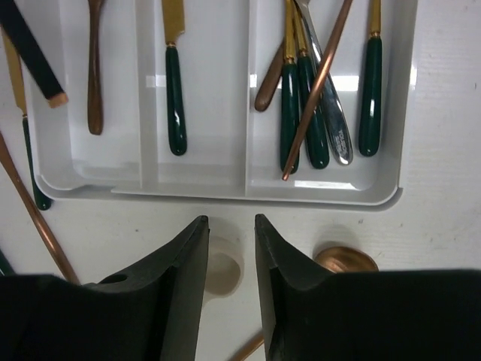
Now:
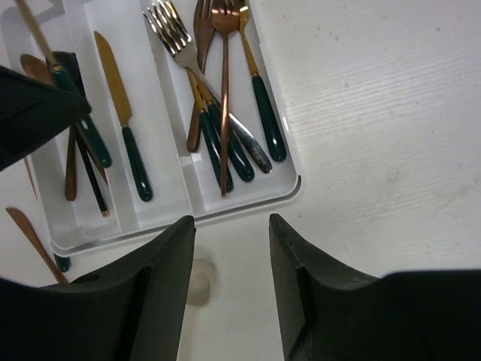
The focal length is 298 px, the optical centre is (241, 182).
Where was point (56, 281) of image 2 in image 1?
[30, 216]
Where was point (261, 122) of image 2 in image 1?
[360, 101]
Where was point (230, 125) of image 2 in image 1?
[322, 94]
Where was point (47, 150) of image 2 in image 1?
[48, 44]
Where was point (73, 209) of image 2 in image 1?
[69, 132]
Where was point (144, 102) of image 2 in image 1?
[207, 19]
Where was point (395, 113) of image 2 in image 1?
out of view
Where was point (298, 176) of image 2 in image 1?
[397, 188]
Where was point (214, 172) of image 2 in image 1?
[280, 145]
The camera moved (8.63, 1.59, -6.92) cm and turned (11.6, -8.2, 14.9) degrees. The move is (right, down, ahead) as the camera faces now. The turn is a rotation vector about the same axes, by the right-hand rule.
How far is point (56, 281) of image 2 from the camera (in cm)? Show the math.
Same point in image 1: (30, 216)
Lens distortion: small
With the camera's turn undone = (30, 216) rotated by (-11.6, 8.2, -14.9) degrees = (100, 321)
Disparity in x = 100 − 56 = 44 px
Pixels from centre = 100 − 241 = -141 px
Depth = (focal length × move right − pixels from centre × move ahead) ÷ disparity = (298 × 8.63 − (-141) × (-6.92)) ÷ 44 = (2571.74 − 975.72) ÷ 44 = 1596.02 ÷ 44 = 36.3 cm
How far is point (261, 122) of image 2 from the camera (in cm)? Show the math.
Same point in image 1: (360, 101)
Lens distortion: small
With the camera's turn undone = (360, 101) rotated by (-11.6, 8.2, -14.9) degrees = (387, 126)
Disparity in x = 387 − 261 = 126 px
Pixels from centre = 387 − 241 = 146 px
Depth = (focal length × move right − pixels from centre × move ahead) ÷ disparity = (298 × 8.63 − 146 × (-6.92)) ÷ 126 = (2571.74 − (-1010.32)) ÷ 126 = 3582.06 ÷ 126 = 28.4 cm
